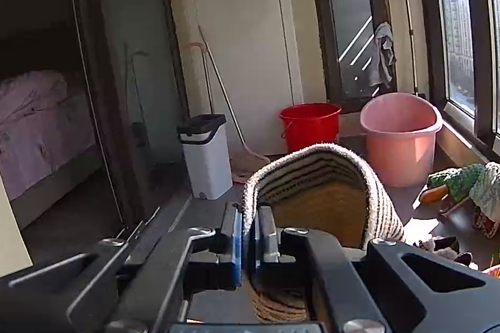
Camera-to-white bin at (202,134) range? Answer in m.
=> 1.88 meters
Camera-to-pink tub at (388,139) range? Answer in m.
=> 1.75 meters
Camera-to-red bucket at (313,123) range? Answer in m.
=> 2.02 meters
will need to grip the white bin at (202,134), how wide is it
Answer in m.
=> 0.22 meters
